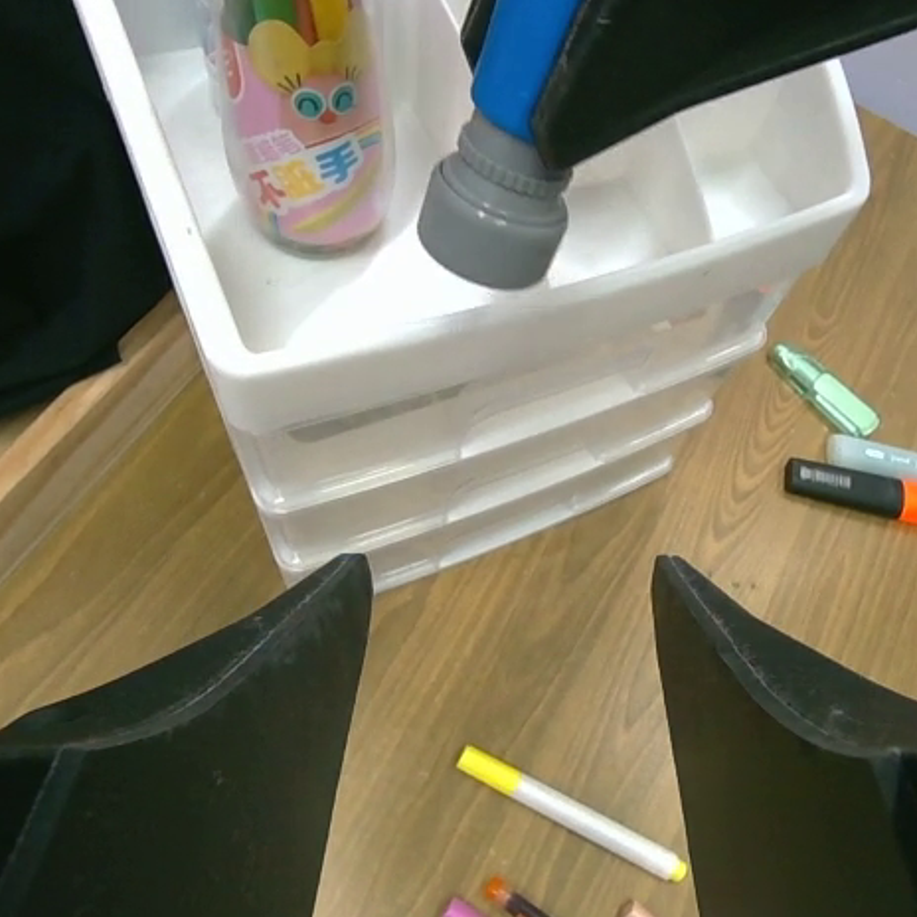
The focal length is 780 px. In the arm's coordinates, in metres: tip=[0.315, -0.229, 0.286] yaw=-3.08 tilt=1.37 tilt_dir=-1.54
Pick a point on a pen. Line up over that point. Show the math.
Pen: at (512, 902)
Going straight down, the gripper lands at: (442, 767)
Gap right in the image ≈ 0.035 m
Gap up in the image ≈ -0.059 m
Image right, in the arm's axes = (cos(yaw), sin(yaw)) = (cos(-3.08), sin(-3.08)) = (-0.998, -0.062)
Image up, in the arm's axes = (-sin(yaw), cos(yaw)) = (0.062, -0.998)
Move = gap right × image right + gap up × image up = 0.035 × (-0.998, -0.062) + (-0.059) × (0.062, -0.998) = (-0.039, 0.057) m
Goal = tip + move = (0.315, -0.229) + (-0.039, 0.057) = (0.276, -0.172) m
Distance to move = √((-0.039)² + 0.057²) = 0.069 m
Lined up already (within 0.02 m)? 0.069 ≥ 0.02, so no
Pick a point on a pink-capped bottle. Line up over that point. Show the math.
Pink-capped bottle: at (307, 129)
Going straight down, the gripper lands at: (442, 767)
Gap right in the image ≈ -0.056 m
Gap up in the image ≈ 0.127 m
Image right, in the arm's axes = (cos(yaw), sin(yaw)) = (cos(-3.08), sin(-3.08)) = (-0.998, -0.062)
Image up, in the arm's axes = (-sin(yaw), cos(yaw)) = (0.062, -0.998)
Move = gap right × image right + gap up × image up = -0.056 × (-0.998, -0.062) + 0.127 × (0.062, -0.998) = (0.064, -0.123) m
Goal = tip + move = (0.315, -0.229) + (0.064, -0.123) = (0.379, -0.352) m
Distance to move = √(0.064² + (-0.123)²) = 0.139 m
Lined up already (within 0.02 m)? 0.139 ≥ 0.02, so no
